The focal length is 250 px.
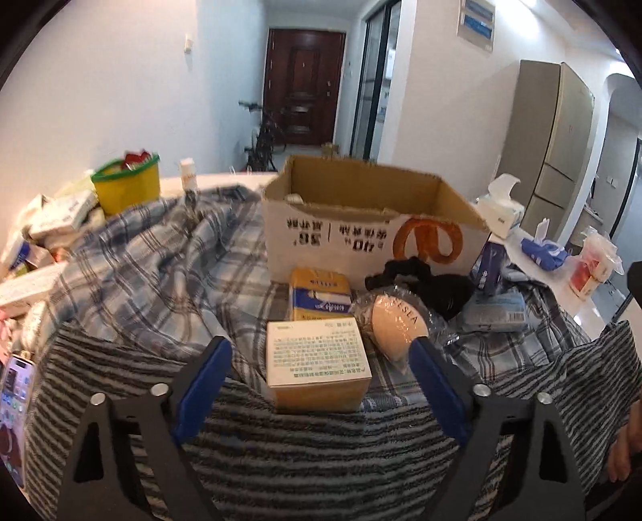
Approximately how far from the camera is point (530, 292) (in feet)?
0.798

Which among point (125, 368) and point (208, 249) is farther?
point (208, 249)

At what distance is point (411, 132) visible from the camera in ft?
4.436

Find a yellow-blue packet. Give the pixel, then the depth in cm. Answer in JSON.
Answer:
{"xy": [321, 297], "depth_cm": 20.3}

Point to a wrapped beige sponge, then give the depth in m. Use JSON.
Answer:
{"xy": [397, 325], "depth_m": 0.166}

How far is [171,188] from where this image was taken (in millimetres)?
435

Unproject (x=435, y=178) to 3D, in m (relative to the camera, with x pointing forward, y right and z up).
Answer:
(0.283, 0.150, 0.122)

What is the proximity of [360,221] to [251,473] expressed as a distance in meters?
0.189

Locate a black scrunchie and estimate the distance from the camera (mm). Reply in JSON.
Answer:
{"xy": [433, 285], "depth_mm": 190}

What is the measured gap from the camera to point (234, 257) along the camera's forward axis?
0.277 meters

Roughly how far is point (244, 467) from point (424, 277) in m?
0.191

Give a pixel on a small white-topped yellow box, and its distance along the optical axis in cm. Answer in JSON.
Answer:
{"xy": [317, 365], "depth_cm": 11.6}

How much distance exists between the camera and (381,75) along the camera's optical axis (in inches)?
70.83

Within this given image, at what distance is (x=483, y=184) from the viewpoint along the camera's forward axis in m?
1.589

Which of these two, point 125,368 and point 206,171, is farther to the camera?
point 206,171

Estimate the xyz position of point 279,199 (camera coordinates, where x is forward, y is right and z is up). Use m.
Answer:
(0.253, -0.043, 0.076)

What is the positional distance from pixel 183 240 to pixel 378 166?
0.257 meters

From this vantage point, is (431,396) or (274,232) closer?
(431,396)

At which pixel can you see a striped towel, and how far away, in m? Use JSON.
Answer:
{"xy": [305, 452], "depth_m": 0.096}

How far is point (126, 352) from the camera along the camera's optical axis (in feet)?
0.410

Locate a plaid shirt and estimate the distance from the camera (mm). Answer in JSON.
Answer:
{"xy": [152, 276], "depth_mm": 207}

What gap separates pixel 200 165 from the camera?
134.0 cm
